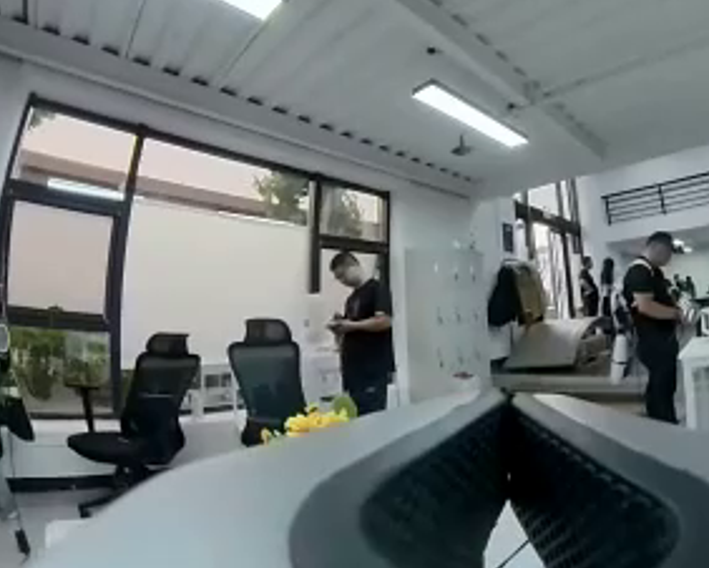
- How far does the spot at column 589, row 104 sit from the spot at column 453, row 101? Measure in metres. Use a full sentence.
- A straight line from the spot at column 453, row 101 to the spot at column 589, row 104 would be 1.50m long.
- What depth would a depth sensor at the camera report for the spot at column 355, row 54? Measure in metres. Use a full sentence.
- The depth of the spot at column 355, row 54 is 2.41m.
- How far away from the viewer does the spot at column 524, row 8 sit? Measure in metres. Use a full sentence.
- Measured from the camera, the spot at column 524, row 8 is 1.70m away.
